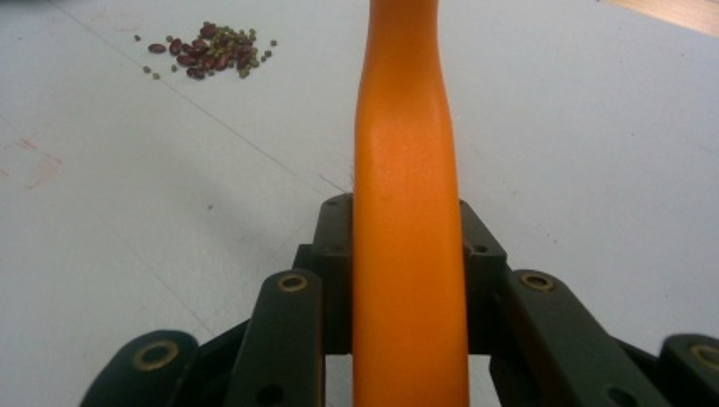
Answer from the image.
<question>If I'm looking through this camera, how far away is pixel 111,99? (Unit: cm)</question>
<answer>approximately 26.0 centimeters</answer>
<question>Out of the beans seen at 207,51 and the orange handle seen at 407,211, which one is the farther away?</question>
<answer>the beans</answer>
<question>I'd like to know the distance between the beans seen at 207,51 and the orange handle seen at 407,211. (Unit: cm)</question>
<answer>approximately 26.6 centimeters</answer>
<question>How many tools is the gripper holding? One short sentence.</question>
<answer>The gripper is holding one tool.</answer>
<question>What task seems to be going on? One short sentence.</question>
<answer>The robot seems to be using a held tool to scoop or sweep up a small pile of beans.</answer>
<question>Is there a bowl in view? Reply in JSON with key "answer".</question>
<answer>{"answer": "no"}</answer>
